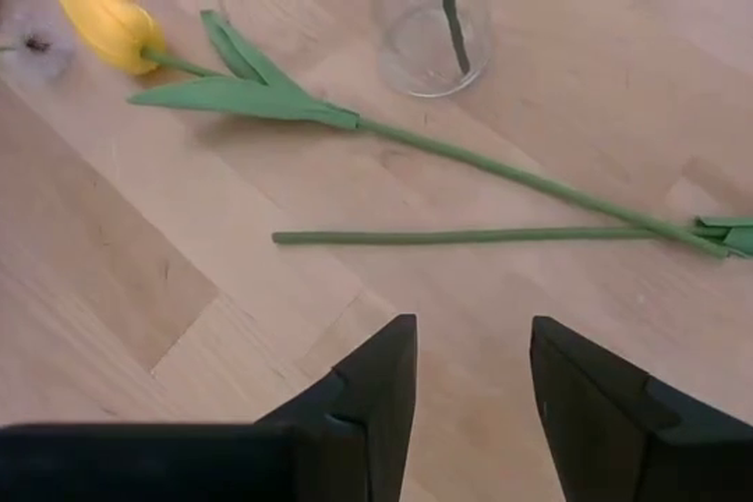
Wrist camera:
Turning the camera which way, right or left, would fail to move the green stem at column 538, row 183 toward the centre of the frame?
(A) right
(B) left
B
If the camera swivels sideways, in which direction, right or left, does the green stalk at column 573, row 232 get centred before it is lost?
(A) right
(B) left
A
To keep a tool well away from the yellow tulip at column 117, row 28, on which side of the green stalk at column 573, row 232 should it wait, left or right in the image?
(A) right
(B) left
A
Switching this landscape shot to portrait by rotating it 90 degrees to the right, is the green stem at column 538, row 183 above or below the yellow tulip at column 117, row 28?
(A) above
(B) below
B
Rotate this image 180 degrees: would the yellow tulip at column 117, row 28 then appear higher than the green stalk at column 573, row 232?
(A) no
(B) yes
A
